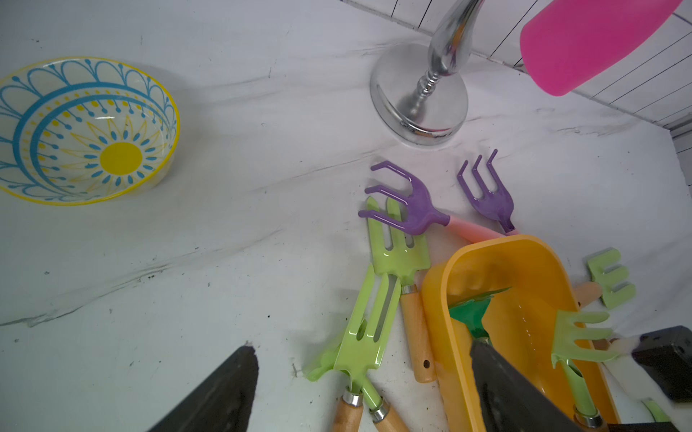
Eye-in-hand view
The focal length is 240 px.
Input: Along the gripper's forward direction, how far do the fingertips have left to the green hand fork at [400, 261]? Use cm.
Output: Approximately 16.2 centimeters.
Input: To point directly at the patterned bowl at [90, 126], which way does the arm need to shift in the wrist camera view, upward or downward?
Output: It has to go up to point at the patterned bowl.
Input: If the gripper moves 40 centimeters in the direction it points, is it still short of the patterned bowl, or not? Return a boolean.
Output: False
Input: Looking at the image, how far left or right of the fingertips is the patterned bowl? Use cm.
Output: 23.9 centimeters to the left, more or less.
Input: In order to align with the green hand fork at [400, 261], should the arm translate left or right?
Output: The green hand fork at [400, 261]? right.
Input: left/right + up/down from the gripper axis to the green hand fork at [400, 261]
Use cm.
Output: Aligning the claw with the green hand fork at [400, 261] in gripper coordinates takes 4.9 centimeters to the right and 7.9 centimeters down.
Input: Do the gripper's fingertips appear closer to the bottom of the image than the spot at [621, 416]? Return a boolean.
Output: False.
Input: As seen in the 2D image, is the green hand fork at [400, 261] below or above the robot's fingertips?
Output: In the 2D image, the green hand fork at [400, 261] is above the robot's fingertips.
